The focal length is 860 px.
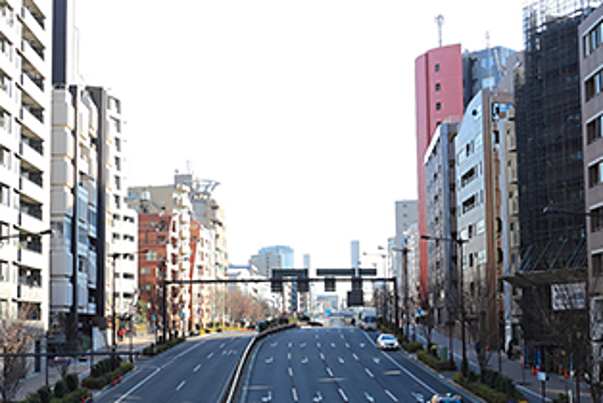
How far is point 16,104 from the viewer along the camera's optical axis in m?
72.9

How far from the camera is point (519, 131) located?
261 feet

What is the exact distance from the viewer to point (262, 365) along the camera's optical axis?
69902 mm

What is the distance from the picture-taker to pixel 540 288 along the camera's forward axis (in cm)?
7216

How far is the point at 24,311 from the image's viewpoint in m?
72.3

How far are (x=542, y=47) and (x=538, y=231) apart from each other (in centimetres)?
1639

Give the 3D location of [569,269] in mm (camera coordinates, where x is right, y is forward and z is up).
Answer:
(19730, 63398, -5034)

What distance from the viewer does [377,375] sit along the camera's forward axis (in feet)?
210

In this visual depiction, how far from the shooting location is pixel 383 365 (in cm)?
6996

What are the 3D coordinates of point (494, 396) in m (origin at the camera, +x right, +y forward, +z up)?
(10.88, 48.34, -11.00)

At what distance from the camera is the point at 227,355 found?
257 ft

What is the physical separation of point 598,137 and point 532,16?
2518 cm

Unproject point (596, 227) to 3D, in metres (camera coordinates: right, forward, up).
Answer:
(19.89, 58.16, -1.76)

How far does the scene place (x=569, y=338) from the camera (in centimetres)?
4266

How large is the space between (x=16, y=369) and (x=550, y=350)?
40839mm
